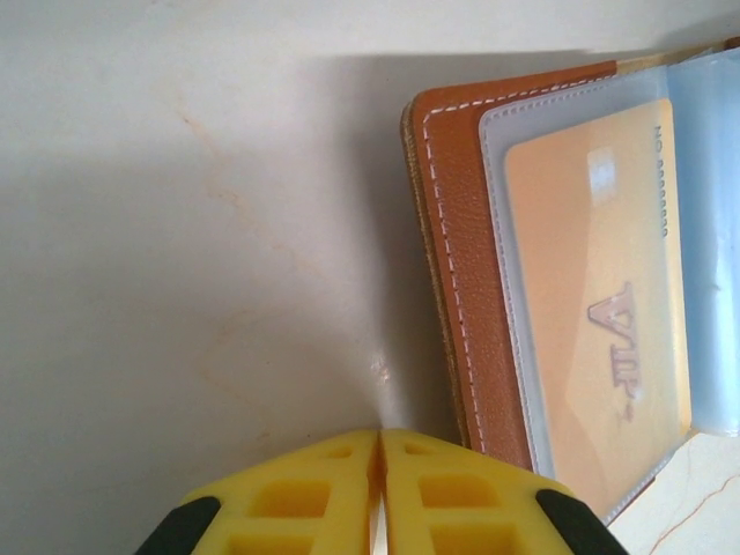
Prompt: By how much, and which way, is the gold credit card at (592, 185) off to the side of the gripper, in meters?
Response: right: 0.039 meters

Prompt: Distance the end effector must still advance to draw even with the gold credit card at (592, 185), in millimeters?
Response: 14 millimeters

